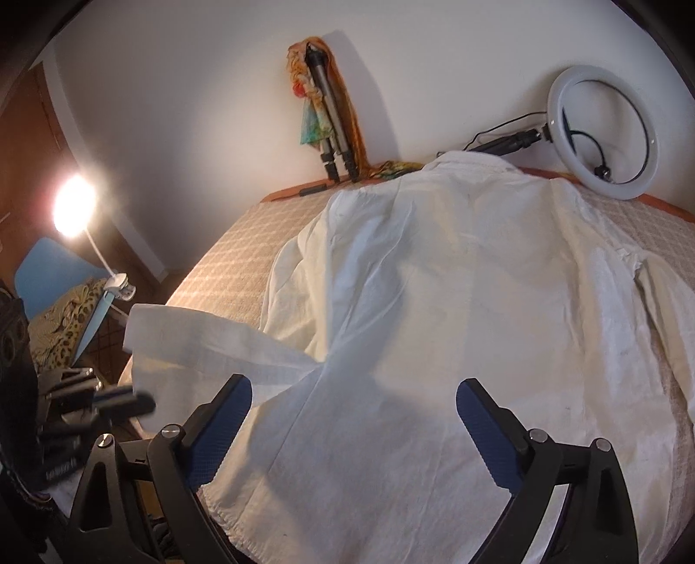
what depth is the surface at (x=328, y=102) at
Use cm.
About 40.9 centimetres.
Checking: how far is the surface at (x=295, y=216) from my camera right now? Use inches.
I'd say 19.0 inches.
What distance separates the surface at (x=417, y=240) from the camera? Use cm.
Roughly 30.2 centimetres from the viewpoint.
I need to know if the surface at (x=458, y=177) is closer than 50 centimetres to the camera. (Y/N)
Y
